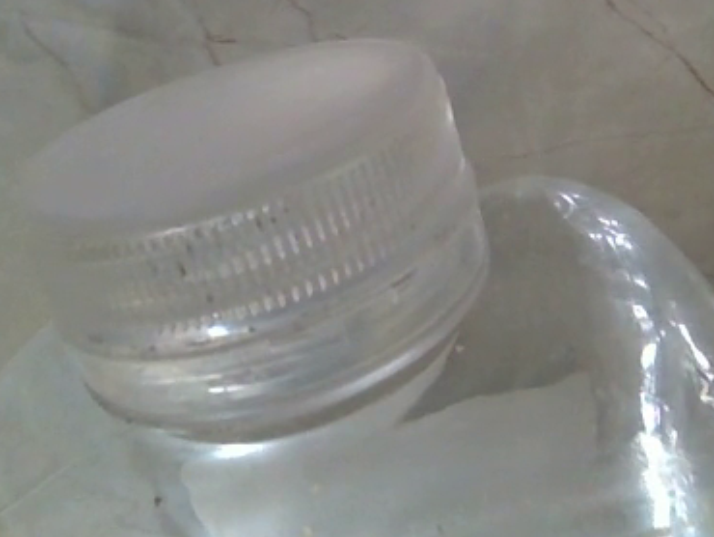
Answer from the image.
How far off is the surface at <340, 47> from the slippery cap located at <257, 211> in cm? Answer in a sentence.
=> Between the slippery cap located at <257, 211> and the surface at <340, 47>, the distance is 2.4 centimetres.
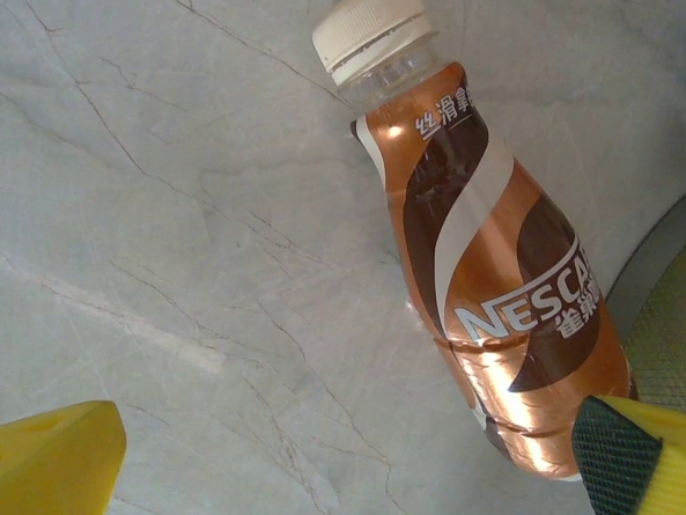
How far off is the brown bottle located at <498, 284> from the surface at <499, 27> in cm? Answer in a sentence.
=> Between the surface at <499, 27> and the brown bottle located at <498, 284>, the distance is 9.3 centimetres.
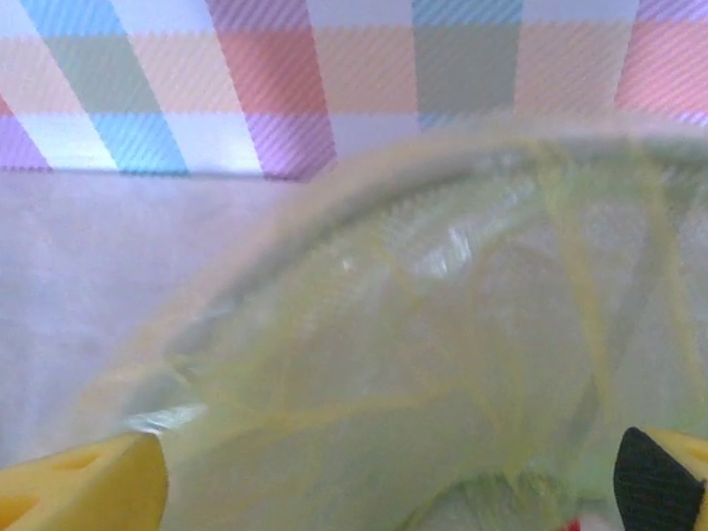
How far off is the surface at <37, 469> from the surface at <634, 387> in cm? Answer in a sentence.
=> Between the surface at <634, 387> and the surface at <37, 469>, the distance is 24.9 centimetres.
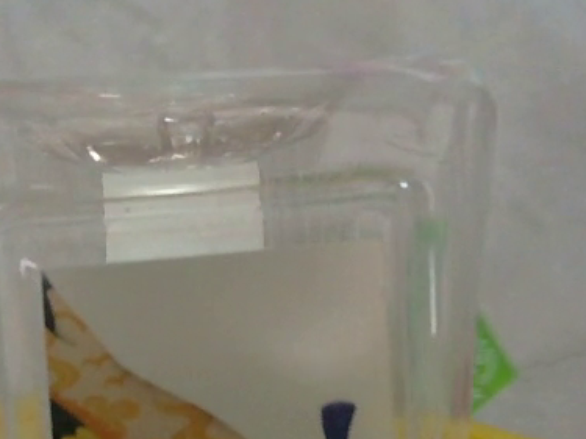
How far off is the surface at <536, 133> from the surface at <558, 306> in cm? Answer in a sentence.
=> Between the surface at <558, 306> and the surface at <536, 133>, the distance is 10.4 centimetres.
